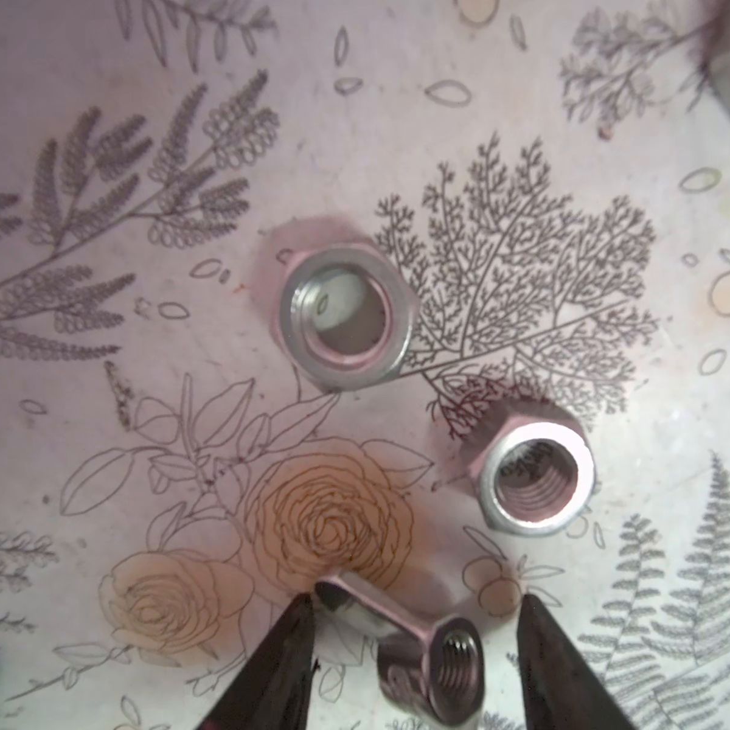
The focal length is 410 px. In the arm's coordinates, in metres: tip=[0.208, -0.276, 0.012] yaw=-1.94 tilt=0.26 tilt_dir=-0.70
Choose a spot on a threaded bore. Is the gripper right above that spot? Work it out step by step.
Threaded bore: at (455, 672)
Going straight down, the gripper lands at: (423, 609)
Error right in the image ≈ 0.006 m
Error up in the image ≈ -0.006 m
Image right, in the arm's axes = (cos(yaw), sin(yaw)) = (cos(-1.94), sin(-1.94)) = (-0.361, -0.933)
Image up, in the arm's axes = (-sin(yaw), cos(yaw)) = (0.933, -0.361)
Move = error right × image right + error up × image up = 0.006 × (-0.361, -0.933) + (-0.006) × (0.933, -0.361) = (-0.008, -0.003) m
New position = tip + move = (0.208, -0.276) + (-0.008, -0.003) = (0.200, -0.279) m
Distance to move = √((-0.008)² + (-0.003)²) = 0.009 m
Lined up (within 0.02 m)? 0.009 < 0.02, so yes
